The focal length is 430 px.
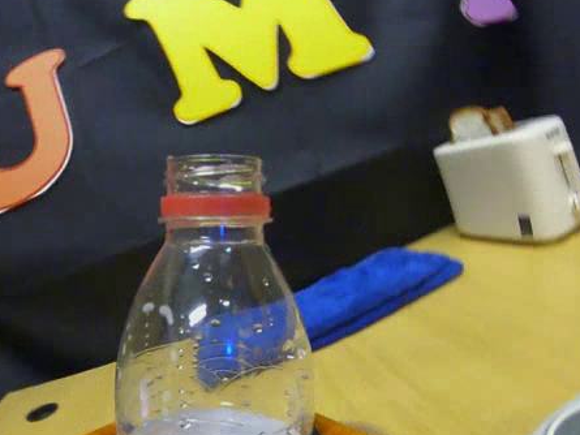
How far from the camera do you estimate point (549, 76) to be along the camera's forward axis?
2.035 ft

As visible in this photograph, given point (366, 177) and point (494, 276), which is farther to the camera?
point (366, 177)

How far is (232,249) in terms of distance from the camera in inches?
3.74

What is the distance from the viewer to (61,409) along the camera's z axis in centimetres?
42.6

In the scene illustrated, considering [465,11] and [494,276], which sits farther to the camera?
[465,11]

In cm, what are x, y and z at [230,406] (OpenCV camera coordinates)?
(-1.2, 4.9, 8.5)

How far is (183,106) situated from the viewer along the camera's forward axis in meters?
0.584

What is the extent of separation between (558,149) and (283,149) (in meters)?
0.380

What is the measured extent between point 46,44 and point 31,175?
0.268m

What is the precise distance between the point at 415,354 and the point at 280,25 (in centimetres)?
55.9

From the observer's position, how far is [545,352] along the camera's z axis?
0.836 feet

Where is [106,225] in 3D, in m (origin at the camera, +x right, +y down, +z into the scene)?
(-0.273, 0.011, 0.579)

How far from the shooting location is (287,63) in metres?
0.603

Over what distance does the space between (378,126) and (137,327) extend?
1.916 ft

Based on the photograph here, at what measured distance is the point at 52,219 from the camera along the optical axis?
0.572 metres

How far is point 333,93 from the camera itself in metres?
0.610
